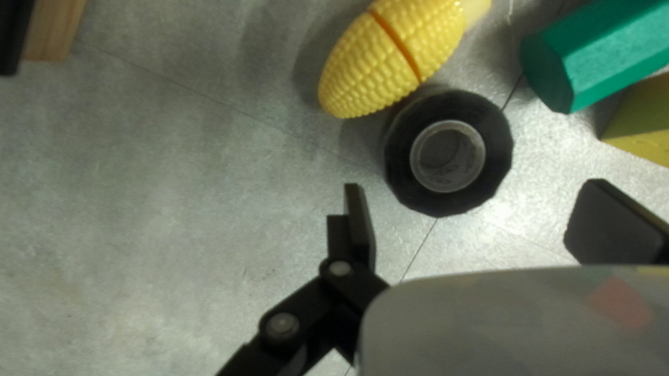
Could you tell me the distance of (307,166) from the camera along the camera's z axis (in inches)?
7.66

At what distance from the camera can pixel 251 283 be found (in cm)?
21.9

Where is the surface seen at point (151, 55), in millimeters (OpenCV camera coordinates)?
(-87, -65, 181)

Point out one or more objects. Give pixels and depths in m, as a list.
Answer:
- round black tape roll (411, 174): 0.163 m
- yellow ribbed corn cob (401, 55): 0.142 m

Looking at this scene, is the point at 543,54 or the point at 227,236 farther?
the point at 227,236

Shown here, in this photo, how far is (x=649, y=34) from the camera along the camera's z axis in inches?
5.28

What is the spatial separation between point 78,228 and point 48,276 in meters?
0.041

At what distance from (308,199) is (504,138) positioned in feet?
0.324

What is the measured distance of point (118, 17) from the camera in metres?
0.176

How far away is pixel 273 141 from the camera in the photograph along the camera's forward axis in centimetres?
19.1

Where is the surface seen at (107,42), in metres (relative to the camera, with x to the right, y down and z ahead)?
(-0.108, -0.071, 0.180)

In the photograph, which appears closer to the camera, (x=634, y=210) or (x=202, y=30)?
(x=634, y=210)

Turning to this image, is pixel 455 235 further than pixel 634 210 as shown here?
Yes

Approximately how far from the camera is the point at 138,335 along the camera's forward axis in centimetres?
23.5

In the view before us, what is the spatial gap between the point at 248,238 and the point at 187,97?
8.0 centimetres

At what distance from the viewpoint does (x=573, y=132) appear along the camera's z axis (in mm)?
182

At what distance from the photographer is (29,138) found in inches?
7.76

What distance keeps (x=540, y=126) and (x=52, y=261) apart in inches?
10.94
